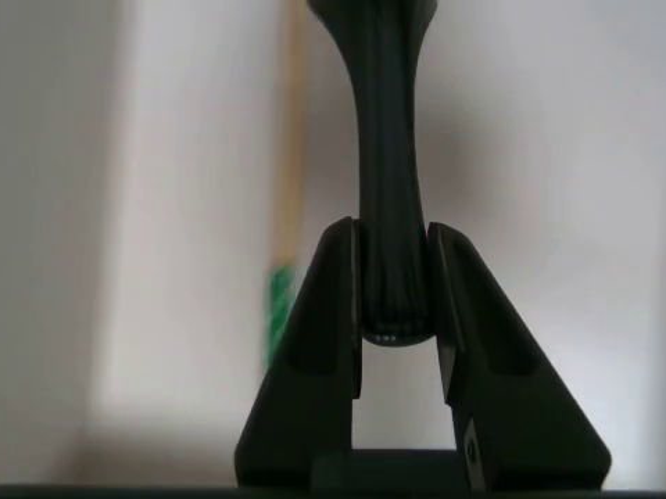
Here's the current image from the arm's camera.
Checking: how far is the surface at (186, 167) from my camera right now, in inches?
About 10.2 inches

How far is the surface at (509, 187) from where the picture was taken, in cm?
About 22.4 centimeters

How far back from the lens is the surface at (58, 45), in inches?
About 8.7 inches

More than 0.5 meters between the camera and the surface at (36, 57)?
No

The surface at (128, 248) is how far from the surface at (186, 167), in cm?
About 5.5 centimeters

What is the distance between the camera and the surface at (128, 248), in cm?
About 25.7 centimeters

